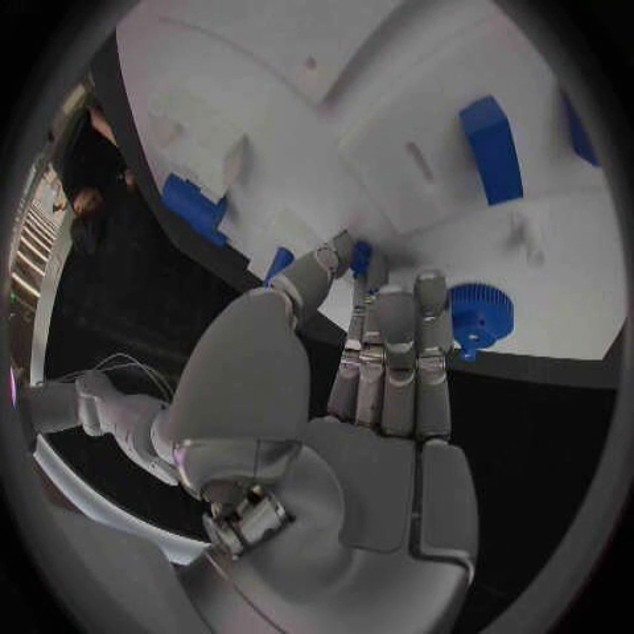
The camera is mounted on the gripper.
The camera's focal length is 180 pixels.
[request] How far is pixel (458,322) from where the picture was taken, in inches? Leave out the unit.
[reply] 4.2
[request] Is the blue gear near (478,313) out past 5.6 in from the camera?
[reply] No
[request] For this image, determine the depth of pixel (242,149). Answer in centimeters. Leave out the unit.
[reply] 8.4
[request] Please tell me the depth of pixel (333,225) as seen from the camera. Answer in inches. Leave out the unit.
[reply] 4.4
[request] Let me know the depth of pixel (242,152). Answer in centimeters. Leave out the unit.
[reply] 8.6
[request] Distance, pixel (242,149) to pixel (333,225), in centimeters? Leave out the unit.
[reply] 6.9
